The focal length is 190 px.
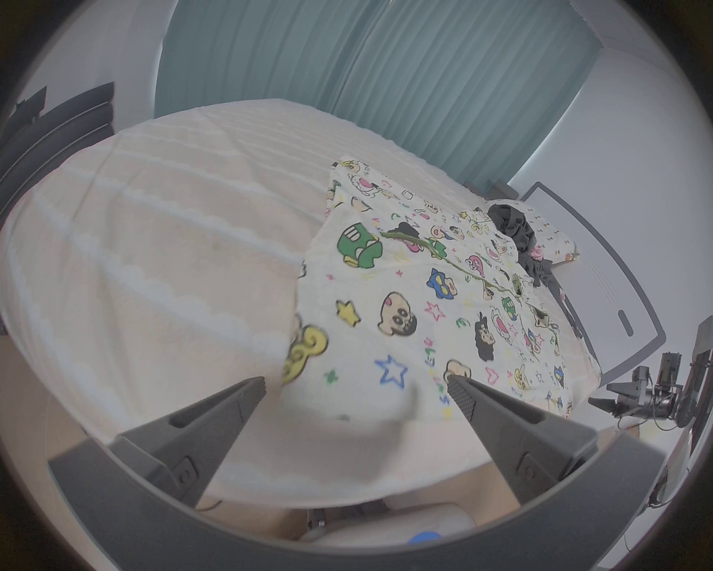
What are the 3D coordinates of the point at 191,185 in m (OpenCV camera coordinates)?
(-0.180, -0.110, 0.156)

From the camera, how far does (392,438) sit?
0.10 m

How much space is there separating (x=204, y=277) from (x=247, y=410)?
9.2 cm

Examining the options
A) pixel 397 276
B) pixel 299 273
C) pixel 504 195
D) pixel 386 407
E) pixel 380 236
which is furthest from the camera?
pixel 504 195

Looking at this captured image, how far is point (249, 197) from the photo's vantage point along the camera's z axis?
0.18 m

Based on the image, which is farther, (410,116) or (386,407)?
(410,116)

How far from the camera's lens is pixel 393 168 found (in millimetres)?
535

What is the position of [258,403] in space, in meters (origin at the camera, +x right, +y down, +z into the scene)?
(-0.051, 0.062, 0.085)

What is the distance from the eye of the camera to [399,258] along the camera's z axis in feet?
0.67

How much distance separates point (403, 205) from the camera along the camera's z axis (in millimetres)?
338

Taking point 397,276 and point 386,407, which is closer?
point 386,407

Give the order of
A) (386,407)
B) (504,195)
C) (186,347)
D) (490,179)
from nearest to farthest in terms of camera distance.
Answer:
(186,347) → (386,407) → (504,195) → (490,179)

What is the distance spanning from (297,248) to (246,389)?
0.400 ft

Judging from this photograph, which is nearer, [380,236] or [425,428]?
[425,428]

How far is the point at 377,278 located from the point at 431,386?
0.10 m

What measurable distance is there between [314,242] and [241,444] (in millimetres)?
150

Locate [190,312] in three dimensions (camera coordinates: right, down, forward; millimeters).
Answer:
(-101, 17, 95)

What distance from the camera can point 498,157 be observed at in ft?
4.19

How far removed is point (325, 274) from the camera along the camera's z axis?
152mm

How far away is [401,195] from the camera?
364 mm

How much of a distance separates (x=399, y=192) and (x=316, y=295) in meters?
0.32

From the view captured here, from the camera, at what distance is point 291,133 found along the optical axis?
0.39 m

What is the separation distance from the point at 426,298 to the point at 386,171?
16.74 inches
